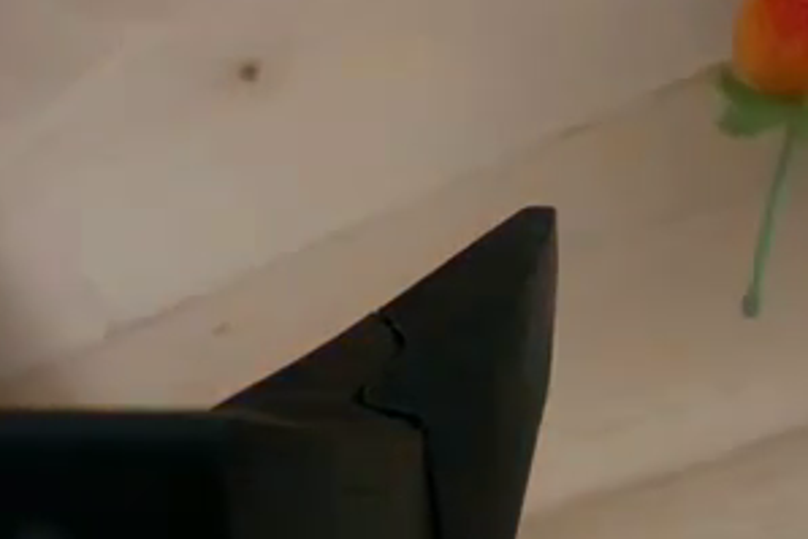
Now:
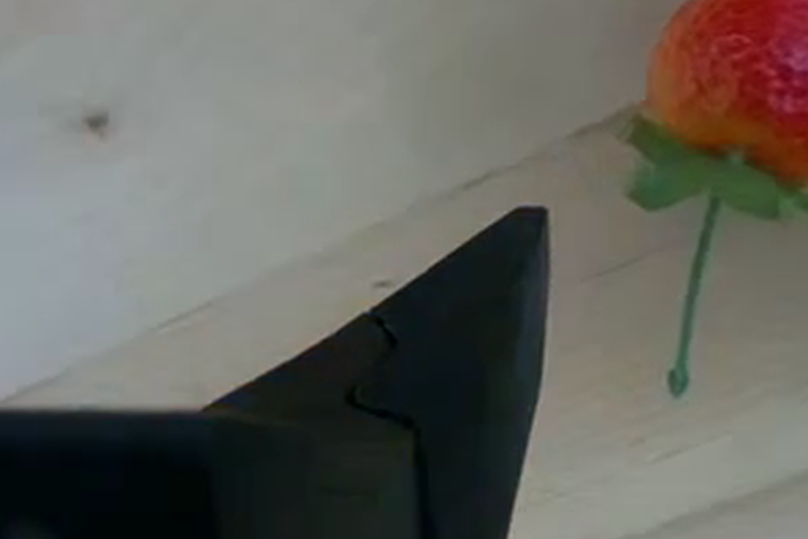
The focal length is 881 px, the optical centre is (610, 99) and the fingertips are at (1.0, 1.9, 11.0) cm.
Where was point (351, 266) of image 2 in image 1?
[459, 205]
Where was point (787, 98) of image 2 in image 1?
out of view
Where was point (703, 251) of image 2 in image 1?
[778, 187]
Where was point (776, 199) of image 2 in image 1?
out of view
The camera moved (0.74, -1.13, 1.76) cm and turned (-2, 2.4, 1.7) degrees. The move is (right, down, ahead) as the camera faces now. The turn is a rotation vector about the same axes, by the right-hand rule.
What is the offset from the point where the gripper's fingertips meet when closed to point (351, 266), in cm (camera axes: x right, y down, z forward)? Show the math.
In image 1: (459, 205)
Lens distortion: small
Corrected for the turn = (459, 205) rotated by (2, -2.4, -1.7) degrees = (424, 180)
Shift in y = 180 − 266 = -86 px
Pixels from centre = 180 − 99 = 81 px
Depth = (focal length × move down − pixels from centre × move ahead) / shift = (881 × (-1.13) − 81 × 1.76) / (-86) = (-995.53 − 142.56) / (-86) = -1138.09 / (-86) = 13.2 cm
Right of the camera = (x − centre x) × depth / focal length = (351 − 610) × 13.2 / 881 = -3.9 cm
Down from the camera = (y − centre y) × depth / focal length = (266 − 99) × 13.2 / 881 = 2.5 cm
From the fingertips = (right, down, depth) − fingertips = (-3.9, 2.5, 13.2) − (1.0, 1.9, 11.0) = (-4.9, 0.6, 2.2) cm
Would the fingertips close on that exact spot? no
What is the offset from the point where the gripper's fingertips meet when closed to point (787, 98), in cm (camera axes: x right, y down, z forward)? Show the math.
In image 1: out of view, so can't triangulate
Depth ≈ 10.2 cm
Right of the camera = (x − centre x) × depth / focal length = (787 − 610) × 10.2 / 881 = 2.0 cm
Down from the camera = (y − centre y) × depth / focal length = (98 − 99) × 10.2 / 881 = 0.0 cm
From the fingertips = (right, down, depth) − fingertips = (2.0, 0.0, 10.2) − (1.0, 1.9, 11.0) = (1.0, -1.9, -0.8) cm
Would the fingertips close on that exact spot? no
